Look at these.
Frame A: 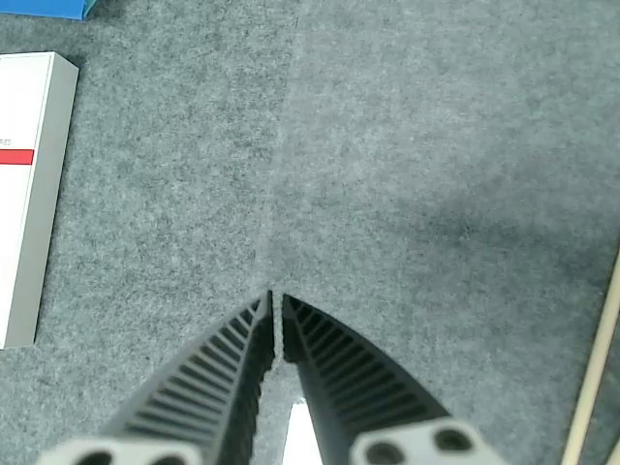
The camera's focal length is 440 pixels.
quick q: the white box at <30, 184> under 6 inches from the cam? No
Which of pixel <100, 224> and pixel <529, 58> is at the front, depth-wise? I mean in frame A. Pixel <529, 58>
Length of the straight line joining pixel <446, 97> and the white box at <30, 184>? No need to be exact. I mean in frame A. 10 inches
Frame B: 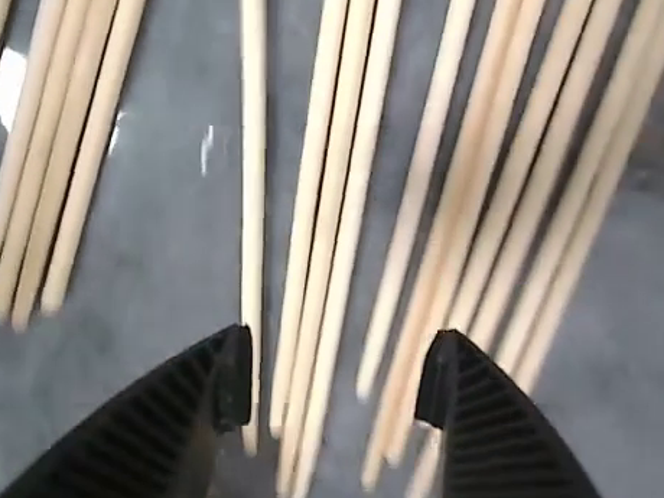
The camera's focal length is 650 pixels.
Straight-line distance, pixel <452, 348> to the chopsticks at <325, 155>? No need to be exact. 3 inches
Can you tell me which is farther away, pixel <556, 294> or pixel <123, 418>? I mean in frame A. Pixel <556, 294>
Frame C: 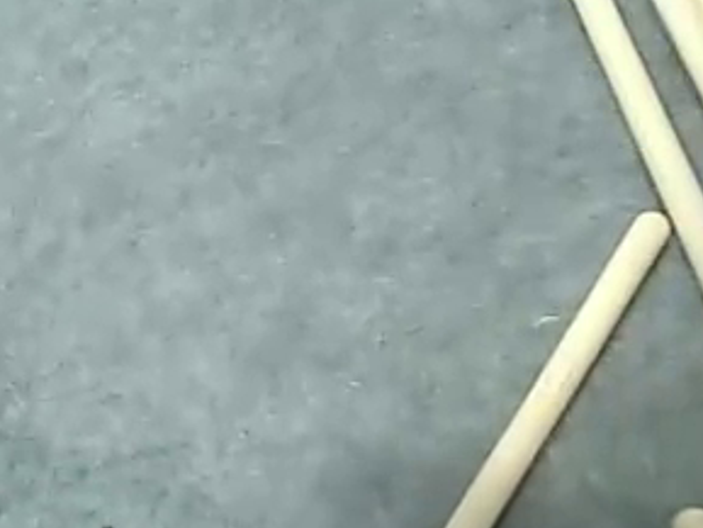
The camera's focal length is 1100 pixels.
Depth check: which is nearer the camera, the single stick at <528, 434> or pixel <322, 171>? The single stick at <528, 434>
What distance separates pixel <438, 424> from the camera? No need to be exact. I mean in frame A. 3 inches
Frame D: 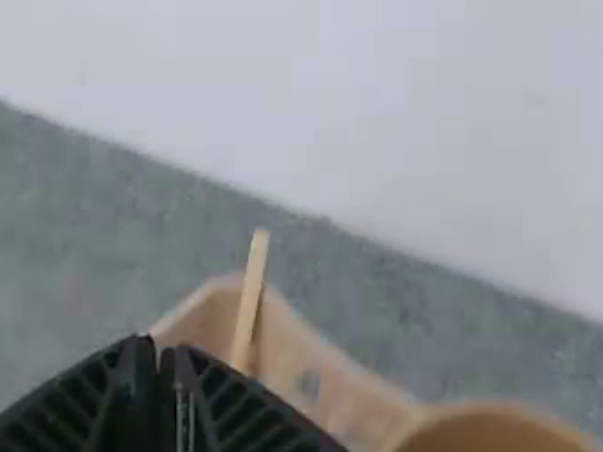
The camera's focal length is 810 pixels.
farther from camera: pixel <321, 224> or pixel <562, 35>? Pixel <321, 224>
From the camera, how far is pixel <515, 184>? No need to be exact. 19 inches
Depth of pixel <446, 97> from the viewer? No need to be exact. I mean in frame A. 9 inches
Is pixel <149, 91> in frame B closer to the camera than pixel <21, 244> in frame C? Yes
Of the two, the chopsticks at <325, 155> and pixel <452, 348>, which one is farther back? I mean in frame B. The chopsticks at <325, 155>
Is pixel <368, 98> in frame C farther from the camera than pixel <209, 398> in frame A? Yes
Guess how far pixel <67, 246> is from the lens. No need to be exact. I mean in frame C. 8 inches
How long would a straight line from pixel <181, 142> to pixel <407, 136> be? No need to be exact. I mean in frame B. 2 inches
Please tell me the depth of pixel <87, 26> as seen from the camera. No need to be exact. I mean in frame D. 18 inches
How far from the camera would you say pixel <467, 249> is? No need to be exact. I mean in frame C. 7 inches
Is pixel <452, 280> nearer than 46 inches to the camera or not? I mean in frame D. Yes
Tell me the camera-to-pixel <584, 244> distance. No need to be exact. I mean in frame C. 7 inches
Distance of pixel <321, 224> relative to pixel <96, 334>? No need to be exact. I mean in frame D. 6 inches
